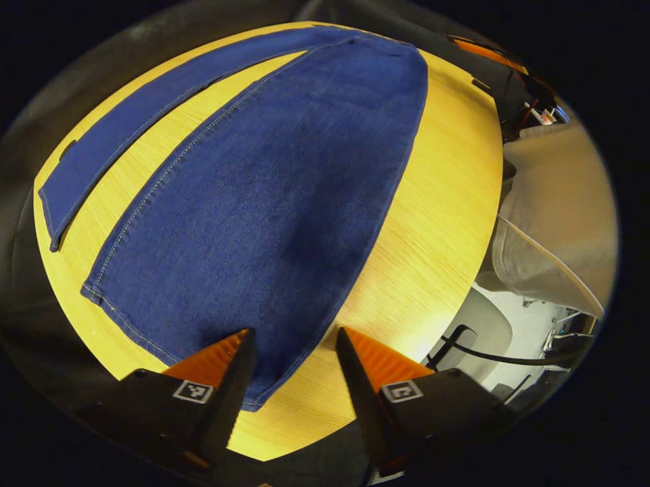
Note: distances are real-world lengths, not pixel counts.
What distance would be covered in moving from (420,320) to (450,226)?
93 mm

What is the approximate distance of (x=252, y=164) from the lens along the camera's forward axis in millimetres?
149

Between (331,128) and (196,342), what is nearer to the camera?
(196,342)

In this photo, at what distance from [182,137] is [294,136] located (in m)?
0.10

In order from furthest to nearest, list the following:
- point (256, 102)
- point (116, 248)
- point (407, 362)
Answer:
point (256, 102)
point (116, 248)
point (407, 362)

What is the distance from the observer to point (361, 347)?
11.3 cm

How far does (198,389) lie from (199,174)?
0.538ft

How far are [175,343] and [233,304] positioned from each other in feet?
0.21

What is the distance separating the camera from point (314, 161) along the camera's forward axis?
0.511 feet

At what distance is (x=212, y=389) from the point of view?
0.06 metres

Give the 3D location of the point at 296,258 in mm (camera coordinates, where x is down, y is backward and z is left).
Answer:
(11, -142, 19)

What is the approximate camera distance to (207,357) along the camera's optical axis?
0.287ft

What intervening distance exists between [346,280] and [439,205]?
0.362ft

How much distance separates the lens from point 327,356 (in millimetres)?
139

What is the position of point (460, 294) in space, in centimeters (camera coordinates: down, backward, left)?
(4.9, -16.1, -12.2)

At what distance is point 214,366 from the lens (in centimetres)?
8.0

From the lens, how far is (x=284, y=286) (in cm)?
13.8

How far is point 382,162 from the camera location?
164mm

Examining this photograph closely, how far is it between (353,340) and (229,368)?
0.07 meters

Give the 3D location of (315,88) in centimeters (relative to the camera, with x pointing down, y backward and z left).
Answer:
(-18.4, -17.2, 0.2)

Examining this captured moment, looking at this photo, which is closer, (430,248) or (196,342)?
(196,342)

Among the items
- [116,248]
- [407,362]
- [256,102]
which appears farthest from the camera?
[256,102]
